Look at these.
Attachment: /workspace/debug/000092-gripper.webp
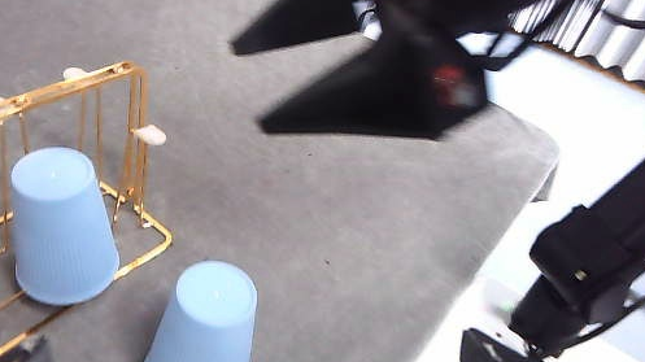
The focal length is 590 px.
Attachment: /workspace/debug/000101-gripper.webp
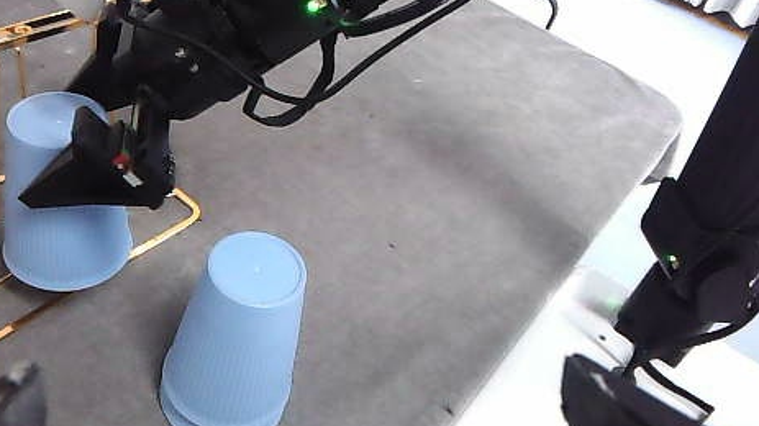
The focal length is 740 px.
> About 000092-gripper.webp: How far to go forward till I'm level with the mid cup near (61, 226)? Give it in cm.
29.2 cm
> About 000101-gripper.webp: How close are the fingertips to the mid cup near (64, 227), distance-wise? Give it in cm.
36.9 cm
